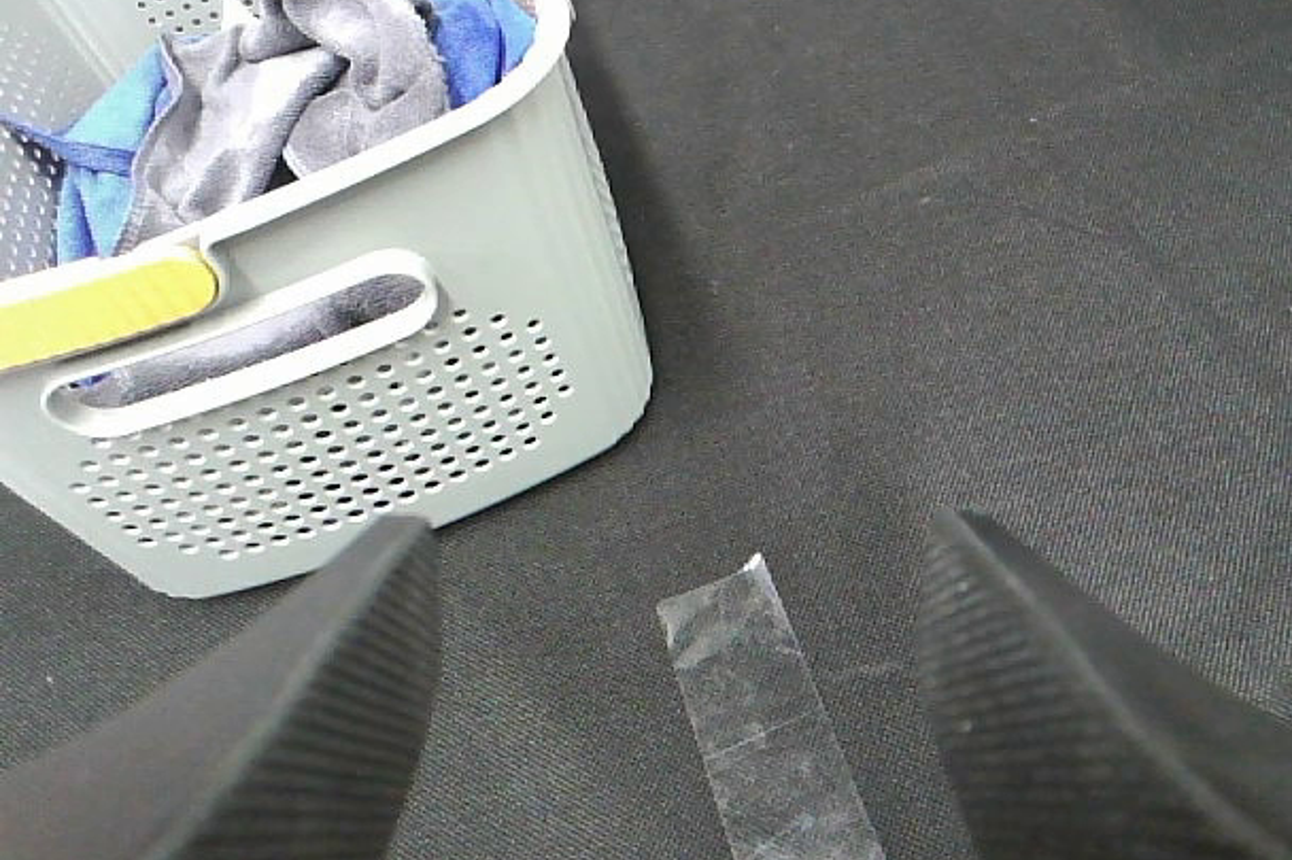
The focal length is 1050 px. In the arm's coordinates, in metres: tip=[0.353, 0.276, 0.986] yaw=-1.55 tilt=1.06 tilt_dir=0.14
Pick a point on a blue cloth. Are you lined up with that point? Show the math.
Blue cloth: at (479, 30)
Going straight down, the gripper lands: below the picture
Gap right in the picture ≈ -0.132 m
Gap up in the picture ≈ 0.383 m
Picture right, in the arm's axes = (cos(yaw), sin(yaw)) = (cos(-1.55), sin(-1.55)) = (0.021, -1.000)
Picture up, in the arm's axes = (-sin(yaw), cos(yaw)) = (1.000, 0.021)
Move = gap right * picture right + gap up * picture up = -0.132 * (0.021, -1.000) + 0.383 * (1.000, 0.021) = (0.380, 0.140) m
Goal = tip + move = (0.353, 0.276) + (0.380, 0.140) = (0.733, 0.416) m
Length of the move = sqrt(0.380^2 + 0.140^2) = 0.405 m
Lined up (within 0.02 m)? 0.405 >= 0.02, so no
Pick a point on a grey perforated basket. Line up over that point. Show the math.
Grey perforated basket: at (542, 253)
Going straight down, the gripper lands: below the picture
Gap right in the picture ≈ -0.070 m
Gap up in the picture ≈ 0.185 m
Picture right, in the arm's axes = (cos(yaw), sin(yaw)) = (cos(-1.55), sin(-1.55)) = (0.021, -1.000)
Picture up, in the arm's axes = (-sin(yaw), cos(yaw)) = (1.000, 0.021)
Move = gap right * picture right + gap up * picture up = -0.070 * (0.021, -1.000) + 0.185 * (1.000, 0.021) = (0.184, 0.074) m
Goal = tip + move = (0.353, 0.276) + (0.184, 0.074) = (0.537, 0.350) m
Length of the move = sqrt(0.184^2 + 0.074^2) = 0.198 m
Lined up to begin with (within 0.02 m)? 0.198 >= 0.02, so no
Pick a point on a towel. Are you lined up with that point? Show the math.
Towel: at (268, 81)
Going straight down, the gripper lands: below the picture
Gap right in the picture ≈ -0.216 m
Gap up in the picture ≈ 0.332 m
Picture right, in the arm's axes = (cos(yaw), sin(yaw)) = (cos(-1.55), sin(-1.55)) = (0.021, -1.000)
Picture up, in the arm's axes = (-sin(yaw), cos(yaw)) = (1.000, 0.021)
Move = gap right * picture right + gap up * picture up = -0.216 * (0.021, -1.000) + 0.332 * (1.000, 0.021) = (0.327, 0.223) m
Goal = tip + move = (0.353, 0.276) + (0.327, 0.223) = (0.680, 0.499) m
Length of the move = sqrt(0.327^2 + 0.223^2) = 0.396 m
Lined up (within 0.02 m)? 0.396 >= 0.02, so no
